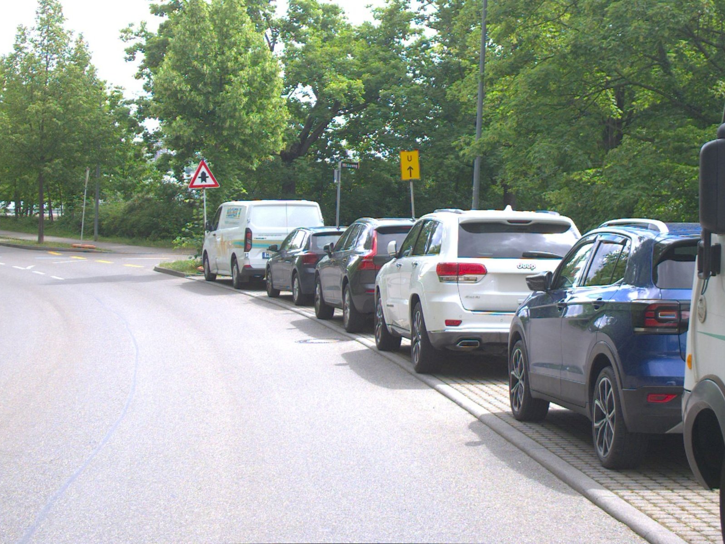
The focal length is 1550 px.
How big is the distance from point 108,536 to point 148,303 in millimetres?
23765

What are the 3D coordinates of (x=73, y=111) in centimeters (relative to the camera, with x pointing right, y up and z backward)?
(-1066, 588, -5710)

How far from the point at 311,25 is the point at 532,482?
50.6 m

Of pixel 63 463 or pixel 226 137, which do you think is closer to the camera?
pixel 63 463

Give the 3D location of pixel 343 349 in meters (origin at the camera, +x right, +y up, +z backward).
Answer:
(-0.25, -1.01, -20.22)

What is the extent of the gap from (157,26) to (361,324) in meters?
43.7

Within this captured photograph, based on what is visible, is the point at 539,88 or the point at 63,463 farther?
the point at 539,88

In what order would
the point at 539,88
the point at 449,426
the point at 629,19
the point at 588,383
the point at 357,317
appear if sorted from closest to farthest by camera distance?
the point at 588,383, the point at 449,426, the point at 357,317, the point at 629,19, the point at 539,88

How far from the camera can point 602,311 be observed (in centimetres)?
1007

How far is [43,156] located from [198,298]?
28.3 meters

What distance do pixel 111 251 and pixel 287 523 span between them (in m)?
47.8

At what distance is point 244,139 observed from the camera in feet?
135

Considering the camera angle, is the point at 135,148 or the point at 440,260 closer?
the point at 440,260

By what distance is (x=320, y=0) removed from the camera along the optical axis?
5828 centimetres

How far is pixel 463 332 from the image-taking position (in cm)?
1552

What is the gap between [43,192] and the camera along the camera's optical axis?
242ft

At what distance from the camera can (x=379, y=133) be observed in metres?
60.1

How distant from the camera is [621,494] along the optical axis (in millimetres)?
9039

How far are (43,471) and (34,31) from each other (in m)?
50.8

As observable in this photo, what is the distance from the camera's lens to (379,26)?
65763 mm

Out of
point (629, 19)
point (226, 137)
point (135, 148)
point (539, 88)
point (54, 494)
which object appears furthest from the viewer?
point (135, 148)

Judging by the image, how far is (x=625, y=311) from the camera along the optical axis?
32.3ft

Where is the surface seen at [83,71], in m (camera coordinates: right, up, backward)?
(-10.40, 7.40, -57.67)
